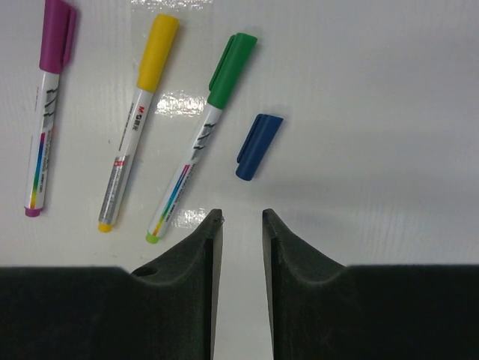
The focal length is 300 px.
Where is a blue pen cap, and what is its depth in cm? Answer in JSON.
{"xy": [265, 127], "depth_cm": 16.4}
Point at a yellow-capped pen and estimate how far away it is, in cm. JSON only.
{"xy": [162, 33], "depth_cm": 15.7}
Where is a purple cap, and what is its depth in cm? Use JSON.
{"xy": [60, 14], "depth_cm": 16.1}
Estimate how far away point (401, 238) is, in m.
0.182
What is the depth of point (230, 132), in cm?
17.6
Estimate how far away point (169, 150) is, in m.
0.184
